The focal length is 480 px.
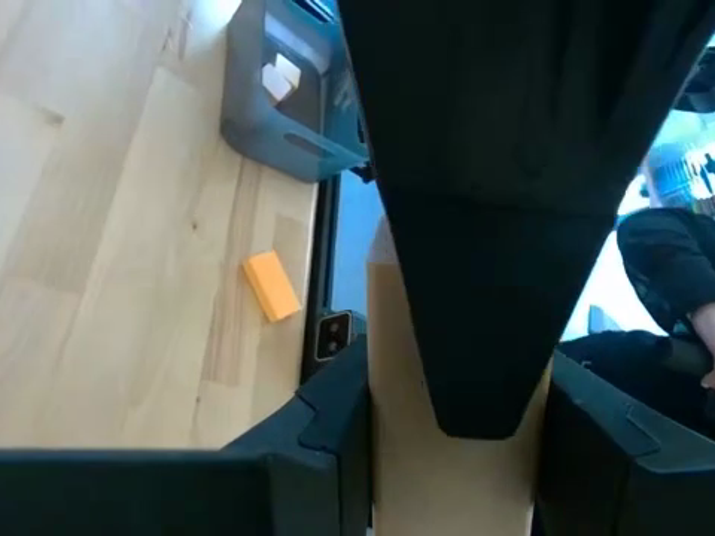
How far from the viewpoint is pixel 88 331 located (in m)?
0.353

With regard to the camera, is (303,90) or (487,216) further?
(303,90)

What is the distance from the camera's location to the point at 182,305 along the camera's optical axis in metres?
0.407

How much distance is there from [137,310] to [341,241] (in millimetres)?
244

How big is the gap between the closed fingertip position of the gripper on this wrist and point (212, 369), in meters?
0.336

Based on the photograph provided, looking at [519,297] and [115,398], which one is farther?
[115,398]

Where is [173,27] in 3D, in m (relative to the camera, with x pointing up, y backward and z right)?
(0.235, -0.489, -0.178)

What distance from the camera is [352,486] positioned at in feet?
0.236

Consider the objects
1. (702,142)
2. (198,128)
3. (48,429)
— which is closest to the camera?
(48,429)

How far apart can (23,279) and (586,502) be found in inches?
14.54

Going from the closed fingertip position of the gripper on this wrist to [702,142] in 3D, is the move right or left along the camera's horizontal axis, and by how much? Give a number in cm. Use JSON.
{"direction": "right", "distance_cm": 206.6}

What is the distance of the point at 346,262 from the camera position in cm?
55.7

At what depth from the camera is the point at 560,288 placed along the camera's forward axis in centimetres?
6.1

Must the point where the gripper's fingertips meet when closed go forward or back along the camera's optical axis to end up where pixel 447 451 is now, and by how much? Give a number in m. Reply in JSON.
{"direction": "back", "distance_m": 0.026}

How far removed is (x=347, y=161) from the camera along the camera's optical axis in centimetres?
51.4

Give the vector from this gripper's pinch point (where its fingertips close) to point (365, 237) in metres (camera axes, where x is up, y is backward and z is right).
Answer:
(0.058, -0.490, -0.009)

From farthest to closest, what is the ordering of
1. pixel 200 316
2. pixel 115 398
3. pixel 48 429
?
1. pixel 200 316
2. pixel 115 398
3. pixel 48 429

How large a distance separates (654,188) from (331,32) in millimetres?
2903

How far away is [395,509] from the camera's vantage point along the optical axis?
0.286ft

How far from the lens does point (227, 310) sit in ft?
1.425

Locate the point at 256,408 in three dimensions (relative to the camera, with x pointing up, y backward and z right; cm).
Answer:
(-12.2, -42.5, -8.6)

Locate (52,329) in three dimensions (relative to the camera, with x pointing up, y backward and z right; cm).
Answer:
(-4.1, -33.7, -20.1)

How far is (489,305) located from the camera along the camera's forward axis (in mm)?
63

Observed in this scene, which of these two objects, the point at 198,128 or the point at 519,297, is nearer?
the point at 519,297

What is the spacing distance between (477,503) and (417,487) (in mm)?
11

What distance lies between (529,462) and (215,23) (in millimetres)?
570

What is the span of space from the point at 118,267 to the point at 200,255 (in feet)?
0.229
